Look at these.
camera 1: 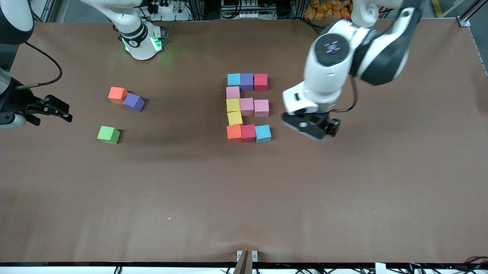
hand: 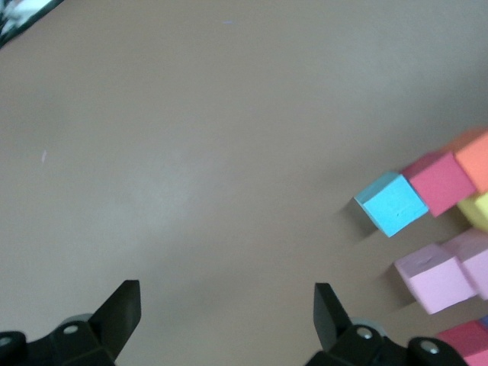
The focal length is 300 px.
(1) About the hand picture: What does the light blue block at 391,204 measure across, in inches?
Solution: 2.6 in
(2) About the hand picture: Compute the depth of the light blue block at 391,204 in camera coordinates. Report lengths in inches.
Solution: 15.1 in
